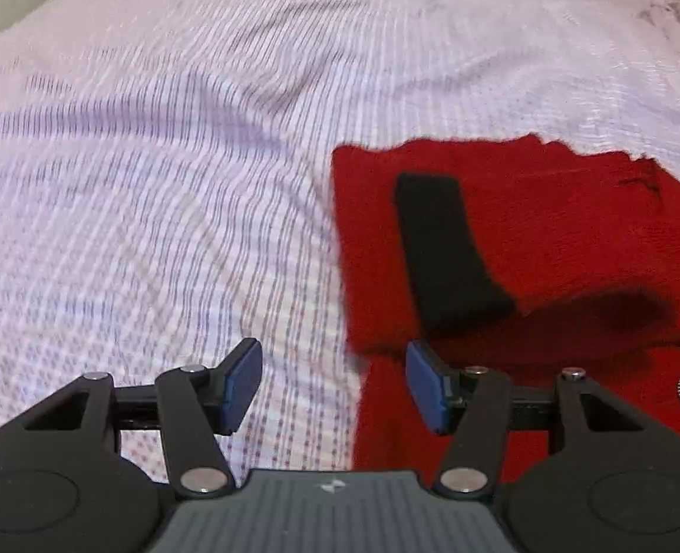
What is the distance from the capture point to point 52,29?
48.9 cm

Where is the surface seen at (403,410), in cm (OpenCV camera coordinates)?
(3.1, 6.6, 21.2)

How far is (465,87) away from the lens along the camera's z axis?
1.391 feet

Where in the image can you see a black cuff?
[445, 254]

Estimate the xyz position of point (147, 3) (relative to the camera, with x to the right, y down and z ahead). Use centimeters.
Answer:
(-29.0, -40.4, 52.8)

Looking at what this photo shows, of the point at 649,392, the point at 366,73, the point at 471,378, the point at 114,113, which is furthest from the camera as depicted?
the point at 366,73

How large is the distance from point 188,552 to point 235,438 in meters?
0.164

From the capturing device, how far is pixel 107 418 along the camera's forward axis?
3.05 inches

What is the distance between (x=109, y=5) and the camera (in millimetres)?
537

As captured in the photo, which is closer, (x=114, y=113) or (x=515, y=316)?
(x=515, y=316)

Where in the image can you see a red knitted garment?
[542, 242]

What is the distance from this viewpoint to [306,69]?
392 mm

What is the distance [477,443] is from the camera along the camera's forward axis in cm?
7.3

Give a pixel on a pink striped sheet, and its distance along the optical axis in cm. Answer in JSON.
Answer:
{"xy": [159, 142], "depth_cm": 32.9}

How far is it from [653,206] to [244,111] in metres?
0.378

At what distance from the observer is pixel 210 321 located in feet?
0.794

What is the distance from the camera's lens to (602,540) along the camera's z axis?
4.4 centimetres

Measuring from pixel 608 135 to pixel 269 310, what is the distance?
405 millimetres

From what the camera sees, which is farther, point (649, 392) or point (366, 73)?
point (366, 73)

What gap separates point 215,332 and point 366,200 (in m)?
0.134
